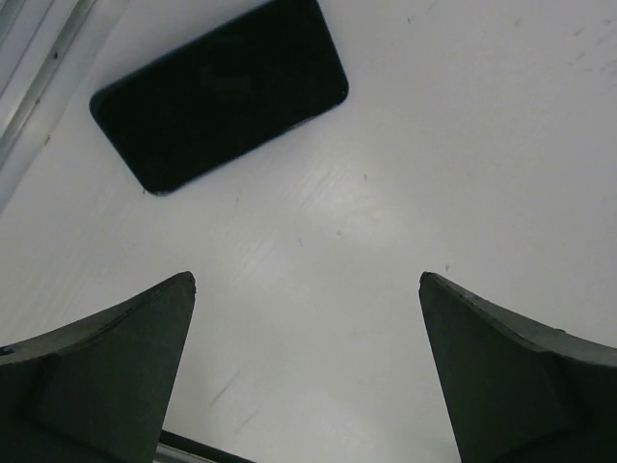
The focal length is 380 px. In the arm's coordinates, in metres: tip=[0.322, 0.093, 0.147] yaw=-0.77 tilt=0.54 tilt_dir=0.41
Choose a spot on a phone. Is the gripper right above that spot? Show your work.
Phone: pixel (220, 92)
Going straight down, the gripper lands at: (268, 193)
Offset right in the image ≈ -0.027 m
Offset up in the image ≈ 0.068 m
Image right, in the arm's axes = (cos(yaw), sin(yaw)) = (cos(-0.77), sin(-0.77)) = (0.718, -0.696)
Image up, in the arm's axes = (-sin(yaw), cos(yaw)) = (0.696, 0.718)
Move = offset right * image right + offset up * image up = -0.027 * (0.718, -0.696) + 0.068 * (0.696, 0.718) = (0.028, 0.068) m
Goal = tip + move = (0.322, 0.093) + (0.028, 0.068) = (0.350, 0.161) m
Length of the move = sqrt(0.028^2 + 0.068^2) = 0.074 m
Lined up (within 0.02 m)? 0.074 >= 0.02, so no
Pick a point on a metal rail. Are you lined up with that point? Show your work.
Metal rail: pixel (29, 58)
Going straight down, the gripper lands at: (268, 193)
Offset right in the image ≈ -0.131 m
Offset up in the image ≈ 0.086 m
Image right, in the arm's axes = (cos(yaw), sin(yaw)) = (cos(-0.77), sin(-0.77)) = (0.718, -0.696)
Image up, in the arm's axes = (-sin(yaw), cos(yaw)) = (0.696, 0.718)
Move = offset right * image right + offset up * image up = -0.131 * (0.718, -0.696) + 0.086 * (0.696, 0.718) = (-0.034, 0.153) m
Goal = tip + move = (0.322, 0.093) + (-0.034, 0.153) = (0.288, 0.246) m
Length of the move = sqrt((-0.034)^2 + 0.153^2) = 0.157 m
Lined up (within 0.02 m)? 0.157 >= 0.02, so no
